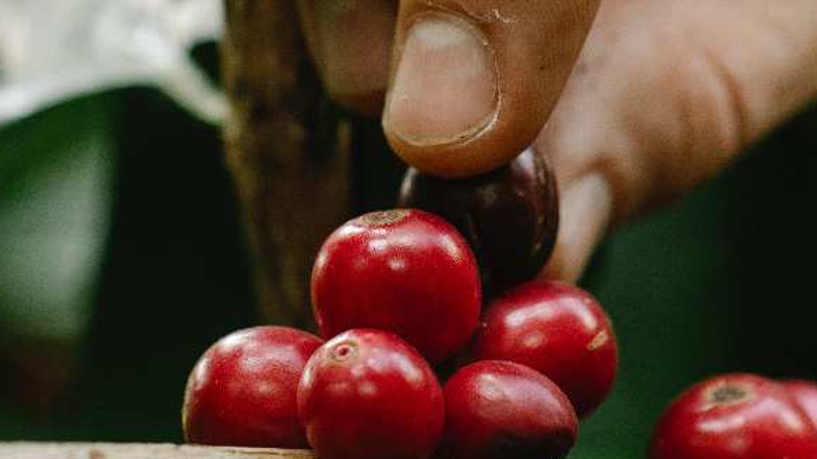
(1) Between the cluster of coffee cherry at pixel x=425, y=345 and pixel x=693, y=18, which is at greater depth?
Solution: That's pixel x=693, y=18.
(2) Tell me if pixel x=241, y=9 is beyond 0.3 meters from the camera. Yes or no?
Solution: No
